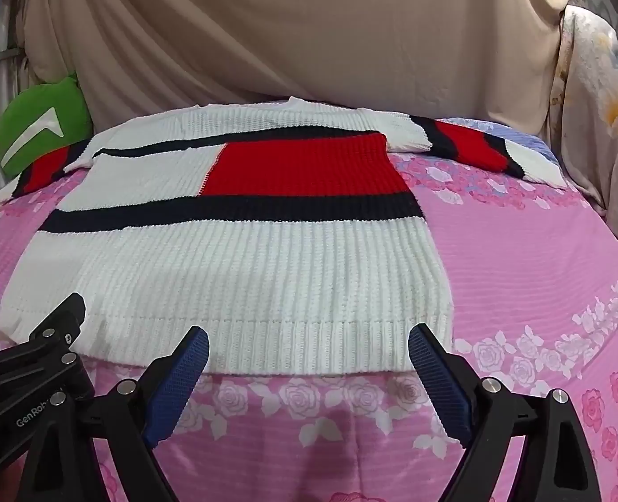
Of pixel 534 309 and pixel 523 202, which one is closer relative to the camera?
pixel 534 309

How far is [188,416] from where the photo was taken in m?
0.12

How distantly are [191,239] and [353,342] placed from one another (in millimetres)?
149

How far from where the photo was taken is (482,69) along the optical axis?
16.57 inches

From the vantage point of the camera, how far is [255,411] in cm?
12.3

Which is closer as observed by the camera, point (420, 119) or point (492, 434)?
point (492, 434)

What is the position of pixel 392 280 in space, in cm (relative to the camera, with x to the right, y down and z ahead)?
(5.7, 2.0, 18.2)

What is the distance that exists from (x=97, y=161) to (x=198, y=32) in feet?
1.07

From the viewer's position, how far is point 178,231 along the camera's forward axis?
0.717ft

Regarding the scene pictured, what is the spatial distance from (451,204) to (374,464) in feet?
0.87

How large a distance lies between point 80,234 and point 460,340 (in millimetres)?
351

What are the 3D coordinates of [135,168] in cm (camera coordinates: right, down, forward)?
(-24.1, -11.6, 31.7)

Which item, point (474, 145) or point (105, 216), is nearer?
point (105, 216)

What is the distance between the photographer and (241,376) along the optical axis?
0.14 meters

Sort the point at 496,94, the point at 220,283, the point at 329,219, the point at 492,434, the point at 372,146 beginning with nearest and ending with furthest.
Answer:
1. the point at 492,434
2. the point at 220,283
3. the point at 329,219
4. the point at 372,146
5. the point at 496,94

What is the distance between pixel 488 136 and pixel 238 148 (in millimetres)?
460

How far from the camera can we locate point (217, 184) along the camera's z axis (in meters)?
0.28

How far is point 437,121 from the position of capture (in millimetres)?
457

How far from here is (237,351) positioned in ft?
0.48

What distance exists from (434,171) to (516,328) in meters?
0.24

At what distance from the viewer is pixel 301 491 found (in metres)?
0.09

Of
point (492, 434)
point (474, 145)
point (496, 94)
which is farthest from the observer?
point (496, 94)

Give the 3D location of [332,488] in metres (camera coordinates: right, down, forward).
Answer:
(0.011, 0.111, 0.094)
